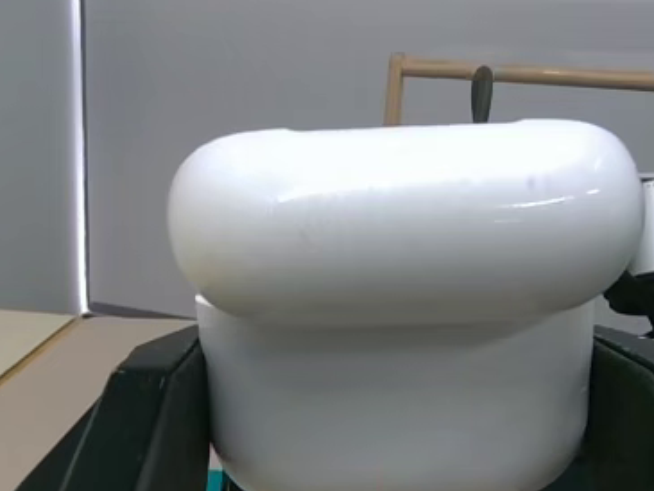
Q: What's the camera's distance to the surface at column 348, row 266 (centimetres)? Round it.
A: I'd say 7 centimetres.
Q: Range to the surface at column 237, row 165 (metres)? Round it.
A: Somewhere near 0.08 metres.
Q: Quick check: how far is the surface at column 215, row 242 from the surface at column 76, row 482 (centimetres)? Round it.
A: Around 3 centimetres, point to point.
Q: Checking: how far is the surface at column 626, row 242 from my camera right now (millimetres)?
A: Looks like 75 millimetres.
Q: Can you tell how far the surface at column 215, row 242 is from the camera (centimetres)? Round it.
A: Depth: 7 centimetres.
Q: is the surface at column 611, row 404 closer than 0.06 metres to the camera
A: Nope
